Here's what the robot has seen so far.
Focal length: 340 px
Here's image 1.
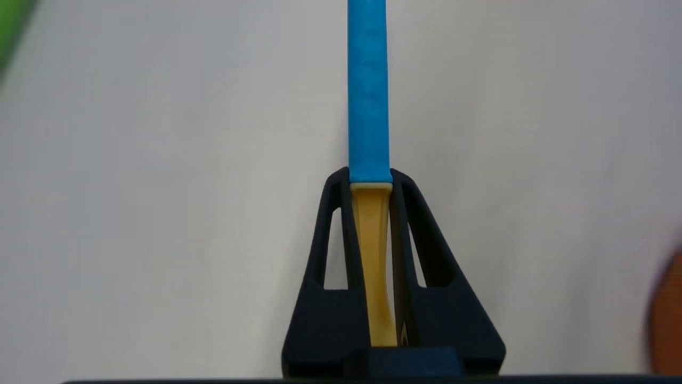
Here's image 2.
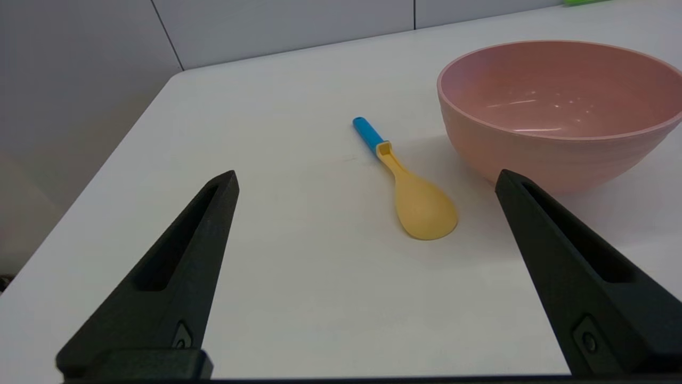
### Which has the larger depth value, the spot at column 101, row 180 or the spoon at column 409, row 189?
the spot at column 101, row 180

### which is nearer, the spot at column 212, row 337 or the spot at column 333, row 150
the spot at column 212, row 337

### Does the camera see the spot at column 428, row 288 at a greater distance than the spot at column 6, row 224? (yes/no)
no

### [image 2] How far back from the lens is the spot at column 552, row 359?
roughly 171 mm

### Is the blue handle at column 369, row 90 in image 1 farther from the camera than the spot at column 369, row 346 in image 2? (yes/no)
no

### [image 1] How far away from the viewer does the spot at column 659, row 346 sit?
roughly 175 mm

